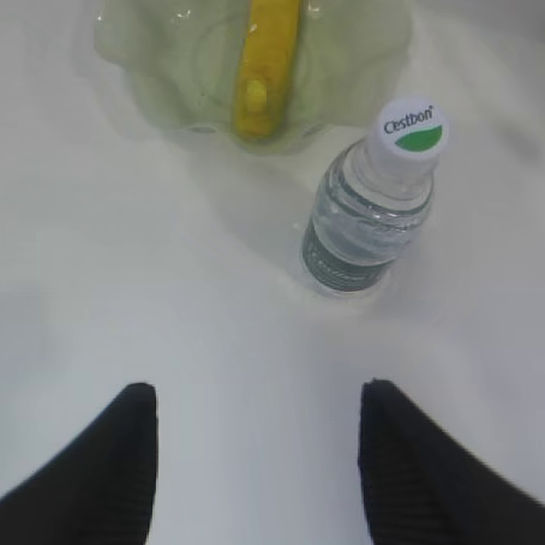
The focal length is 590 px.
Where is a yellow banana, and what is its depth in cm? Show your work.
Position in the image: (273, 17)
Endpoints: (239, 64), (291, 72)
Apparent span = √((291 - 239)² + (72 - 64)²) = 53 px
Real span ≈ 3.8 cm
Distance = focal length · real span / apparent span = 590 · 3.8 / 53 = 42.3 cm
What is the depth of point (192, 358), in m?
0.39
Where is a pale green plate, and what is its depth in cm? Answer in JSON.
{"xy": [177, 48], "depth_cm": 46.0}
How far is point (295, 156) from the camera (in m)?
0.44
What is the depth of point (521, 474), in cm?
36.8
